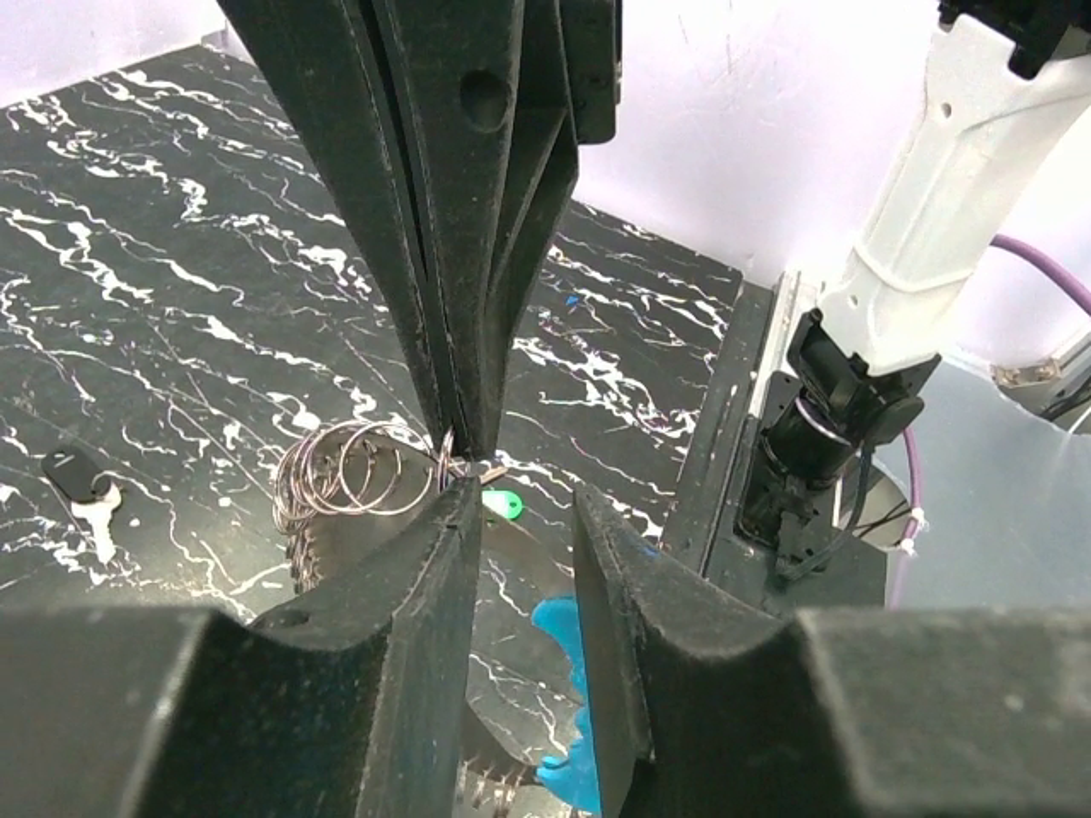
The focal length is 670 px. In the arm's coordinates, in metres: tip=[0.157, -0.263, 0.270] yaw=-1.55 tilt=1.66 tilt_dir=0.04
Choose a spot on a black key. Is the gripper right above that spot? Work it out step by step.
Black key: pixel (77, 474)
Where the gripper would land: (411, 808)
Gap right in the image ≈ -0.220 m
Gap up in the image ≈ 0.161 m
Image right, in the arm's axes = (cos(yaw), sin(yaw)) = (cos(-1.55), sin(-1.55)) = (0.021, -1.000)
Image up, in the arm's axes = (-sin(yaw), cos(yaw)) = (1.000, 0.021)
Move = gap right · image right + gap up · image up = -0.220 · (0.021, -1.000) + 0.161 · (1.000, 0.021) = (0.156, 0.223) m
Target = tip + move = (0.157, -0.263) + (0.156, 0.223) = (0.313, -0.040) m
Length of the move = √(0.156² + 0.223²) = 0.272 m
Lined up (within 0.02 m)? 0.272 ≥ 0.02, so no
